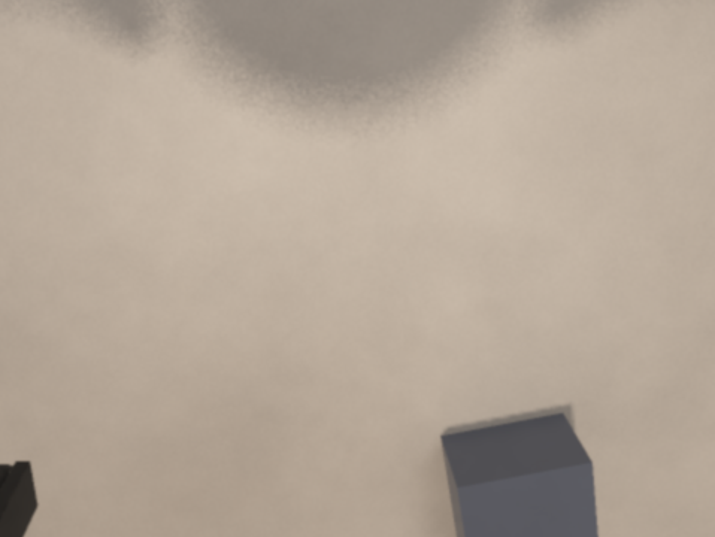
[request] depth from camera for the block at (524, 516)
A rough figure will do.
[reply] 218 millimeters
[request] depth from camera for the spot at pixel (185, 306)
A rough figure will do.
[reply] 208 millimeters
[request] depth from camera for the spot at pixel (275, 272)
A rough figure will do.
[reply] 207 millimeters
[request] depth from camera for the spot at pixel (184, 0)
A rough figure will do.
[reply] 177 millimeters
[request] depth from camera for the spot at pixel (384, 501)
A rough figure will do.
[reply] 240 millimeters
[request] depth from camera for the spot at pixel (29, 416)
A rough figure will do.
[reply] 217 millimeters
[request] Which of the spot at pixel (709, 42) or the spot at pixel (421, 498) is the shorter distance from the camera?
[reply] the spot at pixel (709, 42)
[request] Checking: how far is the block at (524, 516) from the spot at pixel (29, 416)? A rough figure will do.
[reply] 139 millimeters
